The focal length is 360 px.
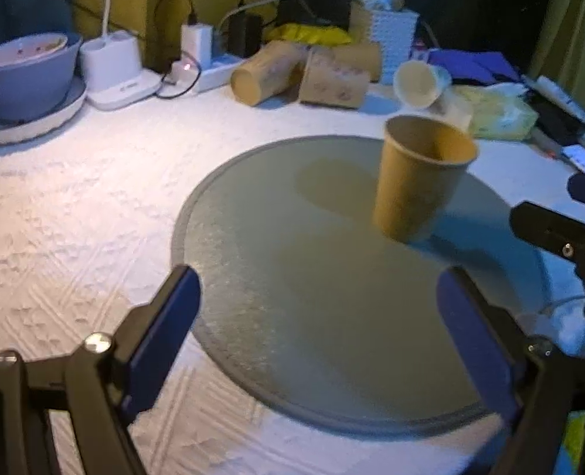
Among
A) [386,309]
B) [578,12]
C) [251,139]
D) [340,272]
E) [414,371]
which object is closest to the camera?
[414,371]

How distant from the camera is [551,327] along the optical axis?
0.21 metres

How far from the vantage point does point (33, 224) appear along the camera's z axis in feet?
0.79

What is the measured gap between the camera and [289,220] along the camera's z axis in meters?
0.28

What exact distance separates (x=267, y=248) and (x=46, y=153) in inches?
10.41

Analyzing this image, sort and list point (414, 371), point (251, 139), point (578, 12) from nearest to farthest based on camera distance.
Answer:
point (414, 371) → point (251, 139) → point (578, 12)

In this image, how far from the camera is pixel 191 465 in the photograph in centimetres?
15.0

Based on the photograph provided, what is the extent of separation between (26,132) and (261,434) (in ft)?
1.22

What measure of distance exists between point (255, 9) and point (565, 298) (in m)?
0.56

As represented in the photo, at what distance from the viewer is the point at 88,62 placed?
14.53 inches

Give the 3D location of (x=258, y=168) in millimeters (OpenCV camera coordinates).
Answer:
(-32, -63, 329)

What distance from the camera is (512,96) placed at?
0.40m

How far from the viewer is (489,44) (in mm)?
927

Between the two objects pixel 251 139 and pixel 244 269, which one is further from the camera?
pixel 251 139

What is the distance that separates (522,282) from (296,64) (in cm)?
37.1

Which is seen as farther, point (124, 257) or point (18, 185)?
point (18, 185)

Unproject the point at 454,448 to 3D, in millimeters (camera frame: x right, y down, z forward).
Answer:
(86, 123, 163)

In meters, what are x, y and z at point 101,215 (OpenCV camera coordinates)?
(-0.155, -0.013, 0.263)

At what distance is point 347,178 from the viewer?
1.089 ft

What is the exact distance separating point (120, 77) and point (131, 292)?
339 mm

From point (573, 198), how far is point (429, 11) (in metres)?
0.95

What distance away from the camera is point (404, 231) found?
10.45 inches

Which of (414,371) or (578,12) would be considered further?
(578,12)
